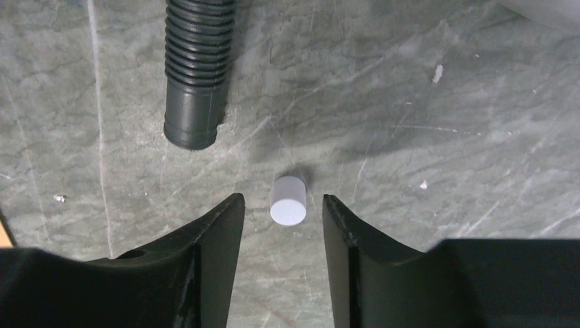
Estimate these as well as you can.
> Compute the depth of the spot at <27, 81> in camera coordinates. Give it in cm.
14.2 cm
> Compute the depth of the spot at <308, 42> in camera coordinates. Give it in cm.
13.2 cm
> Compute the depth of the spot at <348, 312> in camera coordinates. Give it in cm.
8.1 cm
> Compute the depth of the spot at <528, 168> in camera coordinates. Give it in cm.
16.9 cm
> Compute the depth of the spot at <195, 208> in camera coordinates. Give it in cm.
18.7 cm
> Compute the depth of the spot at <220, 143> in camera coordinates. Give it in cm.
16.1 cm
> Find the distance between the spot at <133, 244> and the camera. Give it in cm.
20.7 cm
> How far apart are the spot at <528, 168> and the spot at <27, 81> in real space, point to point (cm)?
26.9 cm
